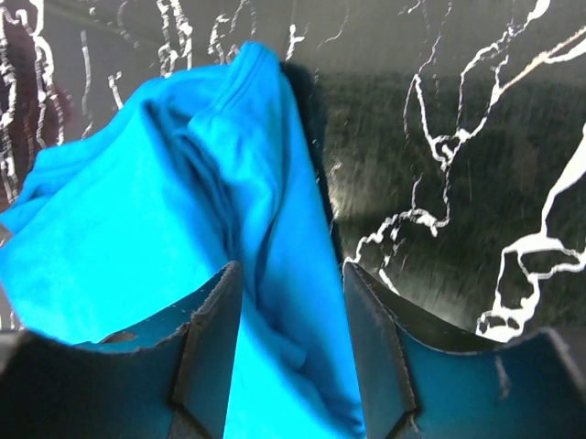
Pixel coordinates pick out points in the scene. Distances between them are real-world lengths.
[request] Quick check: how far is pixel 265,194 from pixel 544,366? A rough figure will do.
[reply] 139 millimetres
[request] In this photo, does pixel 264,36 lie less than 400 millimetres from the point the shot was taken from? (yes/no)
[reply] yes
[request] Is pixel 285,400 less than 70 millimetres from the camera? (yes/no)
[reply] no
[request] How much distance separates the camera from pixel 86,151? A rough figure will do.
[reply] 241 millimetres
